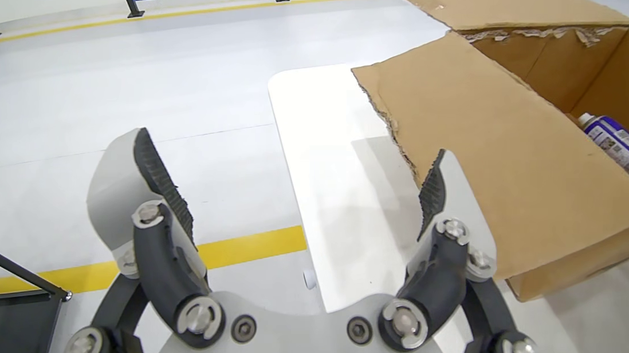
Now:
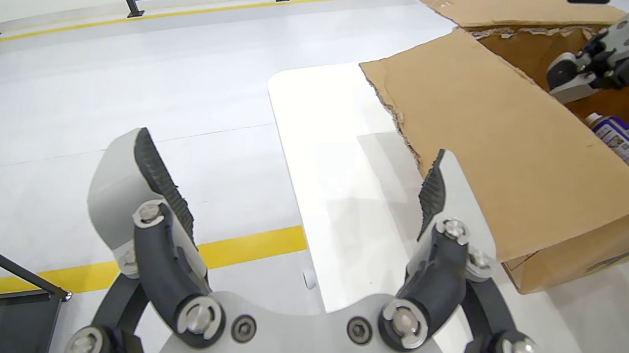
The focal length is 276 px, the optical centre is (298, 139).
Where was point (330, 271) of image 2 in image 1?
[330, 272]
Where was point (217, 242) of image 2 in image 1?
[217, 243]
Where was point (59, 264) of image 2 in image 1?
[59, 264]
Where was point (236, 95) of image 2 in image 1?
[236, 95]
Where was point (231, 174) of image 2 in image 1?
[231, 175]
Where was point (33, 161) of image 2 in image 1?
[33, 161]
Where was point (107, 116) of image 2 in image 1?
[108, 117]
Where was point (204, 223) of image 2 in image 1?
[204, 224]
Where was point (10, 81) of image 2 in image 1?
[10, 81]
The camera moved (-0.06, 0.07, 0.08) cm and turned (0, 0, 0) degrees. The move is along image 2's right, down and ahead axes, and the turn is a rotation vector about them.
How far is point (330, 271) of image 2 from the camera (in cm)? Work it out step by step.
Same point in image 1: (330, 272)
Lens distortion: small
Without the rotation = (330, 272) rotated by (0, 0, 0) degrees = (330, 272)
Parallax in y = 272 - 271 = 1 px, too small to triangulate
Depth ≈ 26.7 cm
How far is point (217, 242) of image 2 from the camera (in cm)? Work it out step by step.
Same point in image 1: (217, 243)
Lens distortion: small
Without the rotation = (217, 243) rotated by (0, 0, 0) degrees = (217, 243)
Parallax in y = 243 - 242 = 1 px, too small to triangulate
Depth ≈ 100.2 cm
